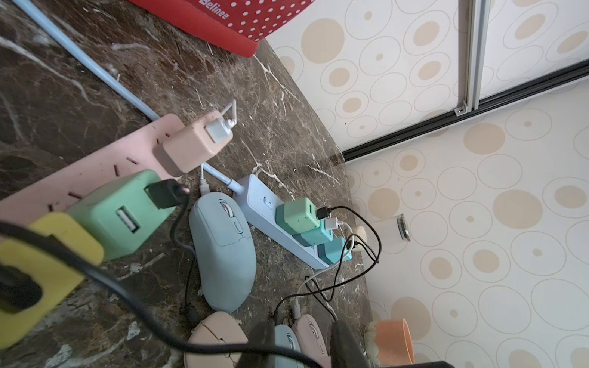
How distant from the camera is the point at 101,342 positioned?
155 mm

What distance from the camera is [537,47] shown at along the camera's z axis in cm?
65.1

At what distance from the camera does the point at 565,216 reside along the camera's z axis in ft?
2.002

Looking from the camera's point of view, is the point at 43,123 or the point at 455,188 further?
the point at 455,188

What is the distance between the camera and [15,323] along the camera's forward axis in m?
0.078

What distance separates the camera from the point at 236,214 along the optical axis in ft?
0.835

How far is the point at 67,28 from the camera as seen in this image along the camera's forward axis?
193mm

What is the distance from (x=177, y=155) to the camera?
0.611 ft

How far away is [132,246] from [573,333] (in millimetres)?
863

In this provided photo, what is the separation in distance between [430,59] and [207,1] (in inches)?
24.31

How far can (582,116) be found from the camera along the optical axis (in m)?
0.668

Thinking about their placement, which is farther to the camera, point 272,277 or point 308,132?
point 308,132

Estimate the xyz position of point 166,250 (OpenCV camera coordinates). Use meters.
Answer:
(-0.106, 0.053, 0.211)

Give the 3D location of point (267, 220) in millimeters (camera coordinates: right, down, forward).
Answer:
(-32, 43, 308)

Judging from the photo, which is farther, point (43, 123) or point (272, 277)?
point (272, 277)

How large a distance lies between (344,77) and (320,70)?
75 millimetres

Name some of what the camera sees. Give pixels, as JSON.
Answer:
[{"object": "black cable", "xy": [126, 299]}]

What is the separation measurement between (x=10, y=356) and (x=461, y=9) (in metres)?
0.813
